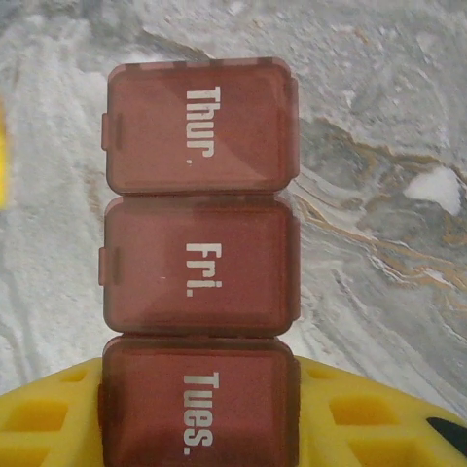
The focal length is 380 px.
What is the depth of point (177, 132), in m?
0.078
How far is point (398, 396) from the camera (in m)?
0.071
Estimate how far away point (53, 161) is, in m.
0.317
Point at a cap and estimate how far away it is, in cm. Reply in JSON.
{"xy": [189, 126], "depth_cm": 7.7}
